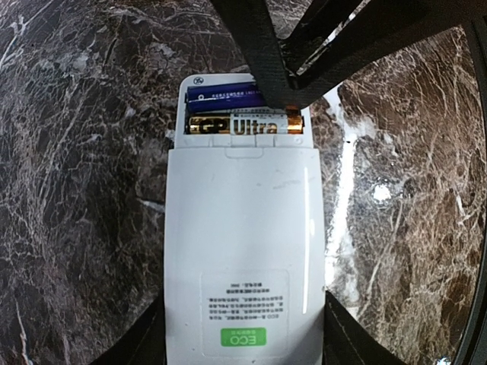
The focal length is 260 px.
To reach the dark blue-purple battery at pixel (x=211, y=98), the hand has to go left.
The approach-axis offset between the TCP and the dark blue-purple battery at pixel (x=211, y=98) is 0.040 m.
